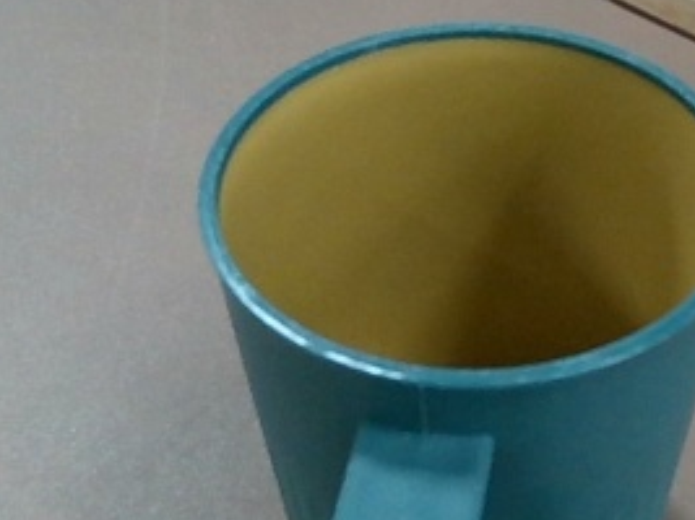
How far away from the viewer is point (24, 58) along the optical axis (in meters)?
0.37

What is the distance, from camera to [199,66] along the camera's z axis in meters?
0.36

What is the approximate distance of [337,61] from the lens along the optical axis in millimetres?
174

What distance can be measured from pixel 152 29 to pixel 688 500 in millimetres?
257

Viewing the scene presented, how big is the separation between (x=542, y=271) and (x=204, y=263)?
0.11 m

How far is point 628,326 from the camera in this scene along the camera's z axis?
194 mm

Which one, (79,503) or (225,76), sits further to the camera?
(225,76)

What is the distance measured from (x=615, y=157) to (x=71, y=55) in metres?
0.24

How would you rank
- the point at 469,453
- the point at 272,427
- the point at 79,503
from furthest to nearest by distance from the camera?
the point at 79,503 > the point at 272,427 > the point at 469,453

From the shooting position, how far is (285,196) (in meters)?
0.17

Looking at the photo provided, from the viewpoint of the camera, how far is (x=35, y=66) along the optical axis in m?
0.36

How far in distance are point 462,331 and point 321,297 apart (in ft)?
0.13

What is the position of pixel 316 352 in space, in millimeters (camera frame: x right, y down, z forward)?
(-4, 12, 130)

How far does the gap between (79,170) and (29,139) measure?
0.084ft

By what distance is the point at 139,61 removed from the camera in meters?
0.36

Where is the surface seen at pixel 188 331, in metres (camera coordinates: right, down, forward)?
(-0.040, 0.018, 0.267)

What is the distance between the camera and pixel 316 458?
14.8 cm

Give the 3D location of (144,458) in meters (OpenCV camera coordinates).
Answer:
(-0.045, 0.045, 0.239)

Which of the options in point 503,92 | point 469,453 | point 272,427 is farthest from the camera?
point 503,92

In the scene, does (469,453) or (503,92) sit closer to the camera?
(469,453)

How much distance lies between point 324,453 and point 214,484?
0.300 feet

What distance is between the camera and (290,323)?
0.13 m

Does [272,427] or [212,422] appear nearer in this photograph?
[272,427]
